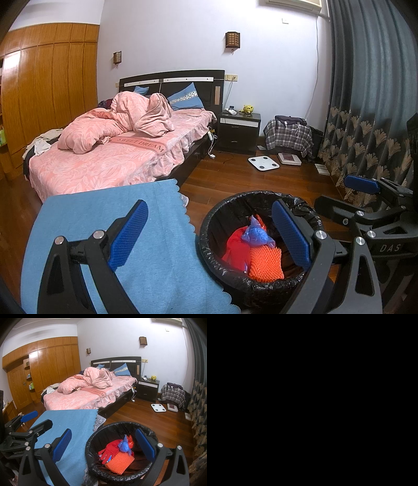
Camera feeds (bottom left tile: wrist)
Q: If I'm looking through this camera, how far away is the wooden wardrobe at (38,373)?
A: 2090 mm
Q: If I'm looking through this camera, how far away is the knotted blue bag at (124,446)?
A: 378 mm
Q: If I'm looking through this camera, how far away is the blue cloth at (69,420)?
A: 548 mm
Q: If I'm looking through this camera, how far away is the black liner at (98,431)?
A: 417 mm
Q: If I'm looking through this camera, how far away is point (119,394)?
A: 1396 mm
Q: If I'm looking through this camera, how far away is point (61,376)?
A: 2891 mm
